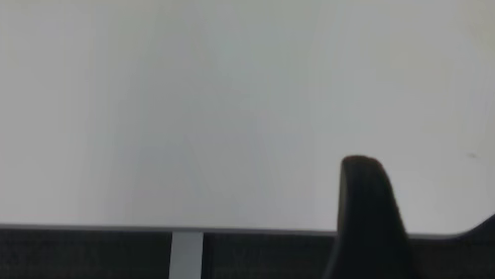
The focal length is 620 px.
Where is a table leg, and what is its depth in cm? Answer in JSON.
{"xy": [184, 272], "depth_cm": 117.0}
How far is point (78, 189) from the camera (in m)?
0.482
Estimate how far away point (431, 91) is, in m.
0.518
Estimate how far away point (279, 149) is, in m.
0.496
